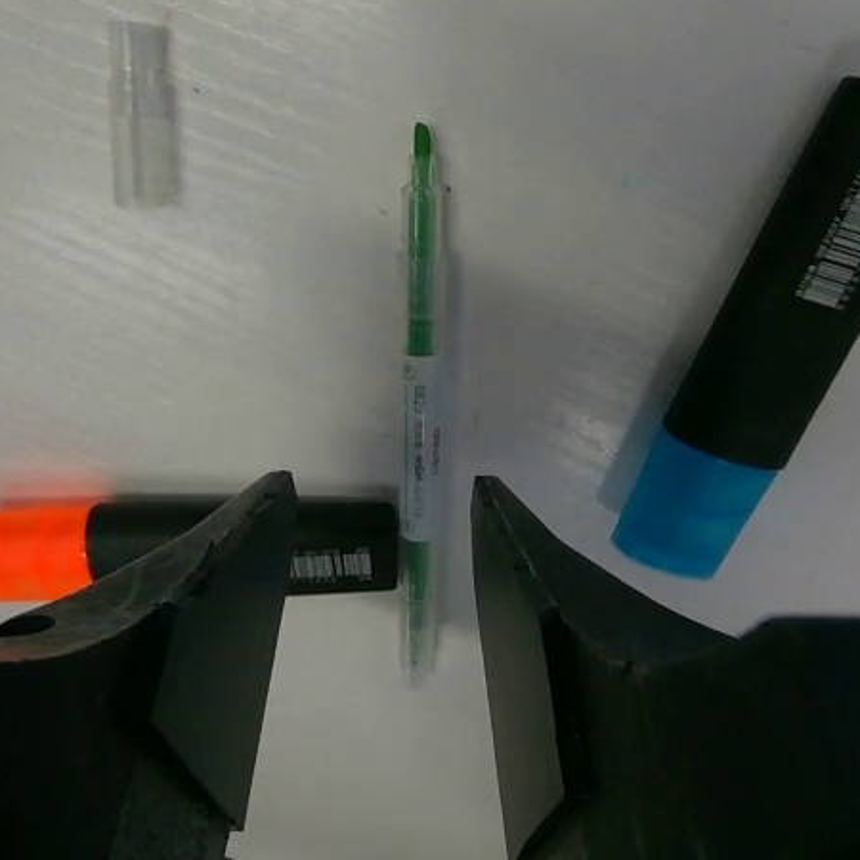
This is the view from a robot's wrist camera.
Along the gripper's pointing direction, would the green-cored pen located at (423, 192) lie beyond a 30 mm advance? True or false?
true
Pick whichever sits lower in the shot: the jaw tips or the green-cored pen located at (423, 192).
the jaw tips
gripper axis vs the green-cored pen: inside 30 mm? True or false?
false
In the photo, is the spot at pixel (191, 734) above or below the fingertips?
below
